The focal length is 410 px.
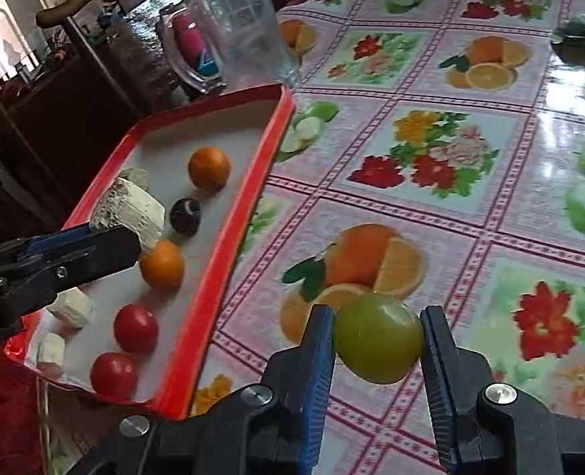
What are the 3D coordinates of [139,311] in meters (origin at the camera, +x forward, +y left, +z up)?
(0.244, 0.098, -0.047)

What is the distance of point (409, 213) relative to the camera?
0.243m

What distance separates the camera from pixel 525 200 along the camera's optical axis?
0.213m

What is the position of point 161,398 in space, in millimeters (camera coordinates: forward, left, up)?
(192, 70, -82)

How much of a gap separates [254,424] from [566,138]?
0.267m

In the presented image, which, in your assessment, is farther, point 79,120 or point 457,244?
point 79,120

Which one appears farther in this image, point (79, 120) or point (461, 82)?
point (79, 120)

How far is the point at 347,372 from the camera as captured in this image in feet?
0.637

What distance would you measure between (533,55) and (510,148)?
13.1 cm

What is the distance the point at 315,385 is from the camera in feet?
0.278

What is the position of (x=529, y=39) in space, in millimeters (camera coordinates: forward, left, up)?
(304, -214, 186)

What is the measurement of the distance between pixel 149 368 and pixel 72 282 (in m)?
0.113

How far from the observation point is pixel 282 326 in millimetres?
228

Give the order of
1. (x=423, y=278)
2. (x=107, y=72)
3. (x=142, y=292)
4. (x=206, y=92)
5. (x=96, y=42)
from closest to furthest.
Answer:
(x=423, y=278)
(x=142, y=292)
(x=206, y=92)
(x=107, y=72)
(x=96, y=42)

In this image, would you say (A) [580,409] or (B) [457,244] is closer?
(A) [580,409]

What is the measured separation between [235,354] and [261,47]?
0.290 meters

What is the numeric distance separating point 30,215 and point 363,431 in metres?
1.302

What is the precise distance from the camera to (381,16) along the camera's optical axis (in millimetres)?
416

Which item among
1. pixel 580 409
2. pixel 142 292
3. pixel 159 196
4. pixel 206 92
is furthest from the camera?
pixel 206 92

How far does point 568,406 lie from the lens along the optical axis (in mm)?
136

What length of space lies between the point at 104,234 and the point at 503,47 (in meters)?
0.356

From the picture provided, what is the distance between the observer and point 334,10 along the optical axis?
448 mm

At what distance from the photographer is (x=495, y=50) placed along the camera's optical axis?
31.6cm
